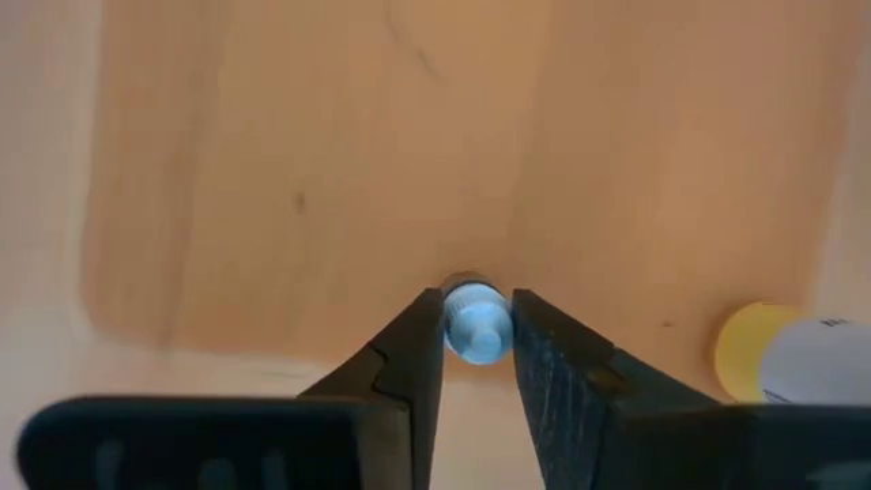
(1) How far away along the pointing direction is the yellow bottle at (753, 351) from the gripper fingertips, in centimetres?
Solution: 1.3 centimetres.
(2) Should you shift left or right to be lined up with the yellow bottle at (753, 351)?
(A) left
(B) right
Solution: (B)
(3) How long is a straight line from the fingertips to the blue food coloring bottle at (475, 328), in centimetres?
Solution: 1.2 centimetres.
